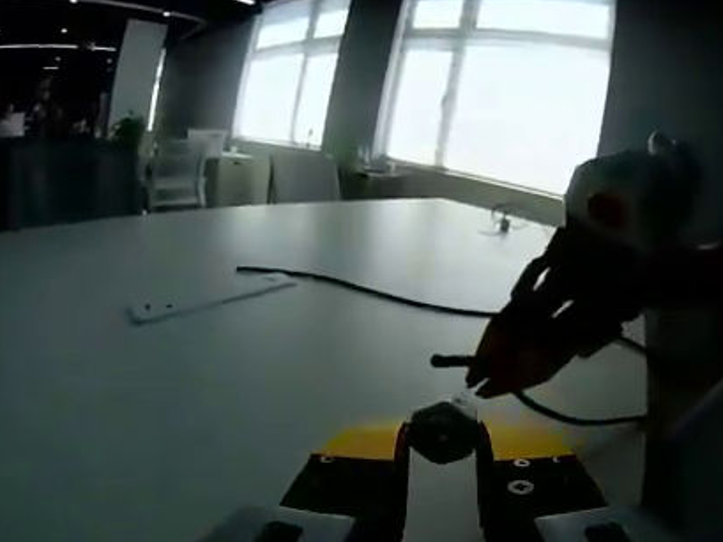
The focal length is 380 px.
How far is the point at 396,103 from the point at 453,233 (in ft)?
7.084

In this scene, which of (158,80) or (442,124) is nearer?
(442,124)

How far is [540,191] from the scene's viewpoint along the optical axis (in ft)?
7.440

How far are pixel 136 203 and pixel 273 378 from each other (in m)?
0.860

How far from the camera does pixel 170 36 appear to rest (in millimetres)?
5191

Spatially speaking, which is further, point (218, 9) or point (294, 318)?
point (218, 9)

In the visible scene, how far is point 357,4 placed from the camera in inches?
118.61

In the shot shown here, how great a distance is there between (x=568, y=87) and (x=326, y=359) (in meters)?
2.478

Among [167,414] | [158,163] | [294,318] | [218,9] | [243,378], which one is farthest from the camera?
[218,9]

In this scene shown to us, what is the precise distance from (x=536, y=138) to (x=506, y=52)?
2.366 feet

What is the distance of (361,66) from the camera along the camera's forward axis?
3.092 meters

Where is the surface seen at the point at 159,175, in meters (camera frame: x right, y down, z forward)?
(-1.666, -0.723, 2.651)

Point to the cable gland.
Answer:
(442, 433)

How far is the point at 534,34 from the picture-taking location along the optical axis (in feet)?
6.772

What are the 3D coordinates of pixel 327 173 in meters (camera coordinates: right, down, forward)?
(-0.203, -0.546, 2.083)

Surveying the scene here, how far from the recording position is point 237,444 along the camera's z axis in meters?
0.289

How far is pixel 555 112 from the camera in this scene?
2098mm

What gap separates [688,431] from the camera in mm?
246
